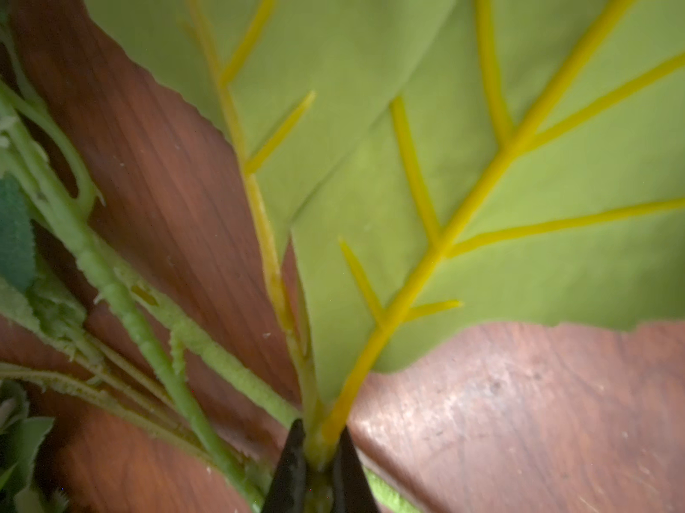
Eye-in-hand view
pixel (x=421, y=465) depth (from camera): 11.0 centimeters
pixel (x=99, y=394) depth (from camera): 9.8 centimeters
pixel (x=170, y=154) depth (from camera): 9.4 centimeters
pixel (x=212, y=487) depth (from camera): 10.5 centimeters
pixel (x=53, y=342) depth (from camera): 8.9 centimeters
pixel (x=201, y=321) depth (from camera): 9.9 centimeters
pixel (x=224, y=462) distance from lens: 8.9 centimeters
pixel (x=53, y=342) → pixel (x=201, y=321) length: 4.9 centimeters
